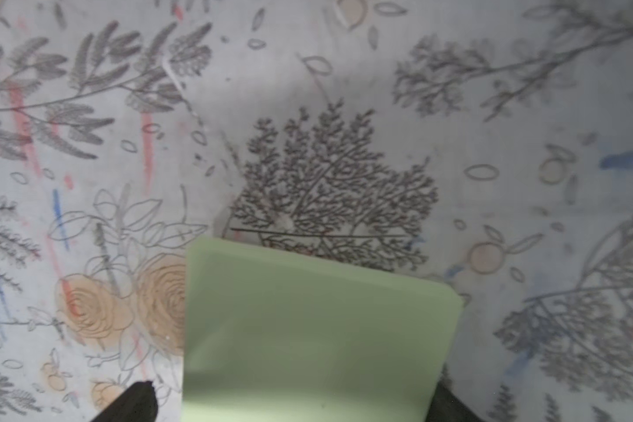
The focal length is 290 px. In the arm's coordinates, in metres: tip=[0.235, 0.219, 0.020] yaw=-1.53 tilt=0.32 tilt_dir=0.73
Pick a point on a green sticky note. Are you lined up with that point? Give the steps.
Green sticky note: pixel (302, 382)
Spot straight below the gripper: (287, 398)
Gap right in the picture ≈ 0.005 m
Gap up in the picture ≈ 0.010 m
Picture right, in the arm's axes = (cos(yaw), sin(yaw)) = (cos(-1.53), sin(-1.53)) = (0.041, -0.999)
Picture up, in the arm's axes = (-sin(yaw), cos(yaw)) = (0.999, 0.041)
Move = gap right × picture right + gap up × picture up = 0.005 × (0.041, -0.999) + 0.010 × (0.999, 0.041) = (0.010, -0.005) m
New position = tip + move = (0.235, 0.219) + (0.010, -0.005) = (0.245, 0.214) m
Length of the move = √(0.010² + (-0.005)²) = 0.011 m
Lined up (within 0.02 m)? 0.011 < 0.02, so yes
